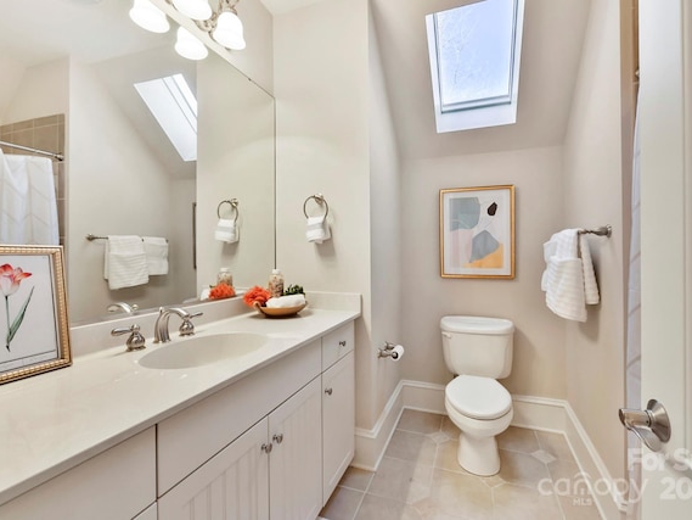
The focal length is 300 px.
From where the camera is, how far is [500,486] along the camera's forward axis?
4.79 feet

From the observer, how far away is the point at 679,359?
394 mm

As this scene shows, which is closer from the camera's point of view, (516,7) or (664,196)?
(664,196)

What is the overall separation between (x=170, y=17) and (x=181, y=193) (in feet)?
2.40

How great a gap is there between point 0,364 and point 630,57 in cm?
222

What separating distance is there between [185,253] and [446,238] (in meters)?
1.67

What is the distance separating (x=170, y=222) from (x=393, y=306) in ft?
4.57

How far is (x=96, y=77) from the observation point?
1099 millimetres

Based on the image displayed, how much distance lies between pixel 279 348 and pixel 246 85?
1498 mm

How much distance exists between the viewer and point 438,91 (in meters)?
1.96

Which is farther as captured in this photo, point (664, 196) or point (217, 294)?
point (217, 294)

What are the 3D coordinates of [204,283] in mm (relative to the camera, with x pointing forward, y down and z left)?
(1490, 112, 676)

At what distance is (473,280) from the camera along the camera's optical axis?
6.95ft

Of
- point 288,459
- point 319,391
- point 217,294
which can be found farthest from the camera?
point 217,294

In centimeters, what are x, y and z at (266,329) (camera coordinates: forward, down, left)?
(131, 30, 33)

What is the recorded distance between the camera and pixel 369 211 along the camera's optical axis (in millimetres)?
1600

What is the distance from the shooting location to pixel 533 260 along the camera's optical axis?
1.97m

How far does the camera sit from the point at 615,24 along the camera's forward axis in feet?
3.74

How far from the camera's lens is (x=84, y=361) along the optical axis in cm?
94

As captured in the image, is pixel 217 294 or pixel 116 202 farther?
pixel 217 294

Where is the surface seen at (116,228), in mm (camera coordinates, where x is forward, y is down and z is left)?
(1140, -115, 831)

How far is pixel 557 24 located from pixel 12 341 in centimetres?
252

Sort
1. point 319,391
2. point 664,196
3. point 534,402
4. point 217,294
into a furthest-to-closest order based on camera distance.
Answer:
point 534,402 → point 217,294 → point 319,391 → point 664,196
